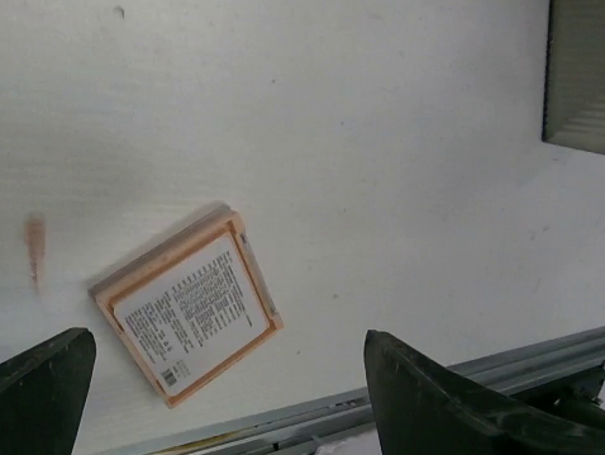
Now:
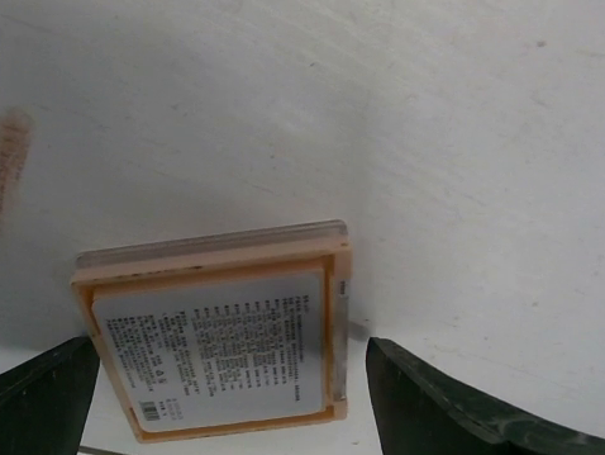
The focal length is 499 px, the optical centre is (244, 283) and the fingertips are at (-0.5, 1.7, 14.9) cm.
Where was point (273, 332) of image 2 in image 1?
[219, 283]
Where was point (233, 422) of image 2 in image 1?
[222, 361]
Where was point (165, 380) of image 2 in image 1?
[171, 348]
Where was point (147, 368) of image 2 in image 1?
[158, 343]
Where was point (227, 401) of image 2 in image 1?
[212, 346]
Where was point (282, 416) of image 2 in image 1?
[248, 342]
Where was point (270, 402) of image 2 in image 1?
[237, 335]
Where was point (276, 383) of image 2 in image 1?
[235, 318]
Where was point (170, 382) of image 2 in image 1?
[174, 347]
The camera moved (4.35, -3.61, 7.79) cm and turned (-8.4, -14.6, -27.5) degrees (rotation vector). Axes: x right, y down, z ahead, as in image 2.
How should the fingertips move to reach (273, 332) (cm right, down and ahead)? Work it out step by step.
Same point in image 1: (219, 283)
Lens distortion: small
Corrected for the turn = (219, 283) rotated by (8.4, 14.6, 27.5) degrees = (364, 230)
Disparity in y = 230 - 332 = -102 px
Pixels from centre = 230 - 283 = -53 px
Depth = (focal length × move down - pixels from centre × move ahead) / disparity = (499 × (-3.61) - (-53) × 7.79) / (-102) = (-1801.39 - (-412.87)) / (-102) = -1388.52 / (-102) = 13.6 cm
Right of the camera = (x - centre x) × depth / focal length = (273 - 244) × 13.6 / 499 = 0.8 cm
Down from the camera = (y - centre y) × depth / focal length = (332 - 283) × 13.6 / 499 = 1.3 cm
Offset = (right, down, depth) - fingertips = (0.8, 1.3, 13.6) - (-0.5, 1.7, 14.9) = (1.3, -0.4, -1.3) cm
Between the fingers? maybe
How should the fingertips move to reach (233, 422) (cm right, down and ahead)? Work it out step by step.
Same point in image 1: (222, 361)
Lens distortion: small
Corrected for the turn = (222, 361) rotated by (8.4, 14.6, 27.5) degrees = (329, 301)
Disparity in y = 301 - 422 = -121 px
Pixels from centre = 301 - 283 = 18 px
Depth = (focal length × move down - pixels from centre × move ahead) / disparity = (499 × (-3.61) - 18 × 7.79) / (-121) = (-1801.39 - 140.22) / (-121) = -1941.61 / (-121) = 16.0 cm
Right of the camera = (x - centre x) × depth / focal length = (233 - 244) × 16.0 / 499 = -0.4 cm
Down from the camera = (y - centre y) × depth / focal length = (422 - 283) × 16.0 / 499 = 4.5 cm
Offset = (right, down, depth) - fingertips = (-0.4, 4.5, 16.0) - (-0.5, 1.7, 14.9) = (0.1, 2.8, 1.1) cm
Between the fingers? no
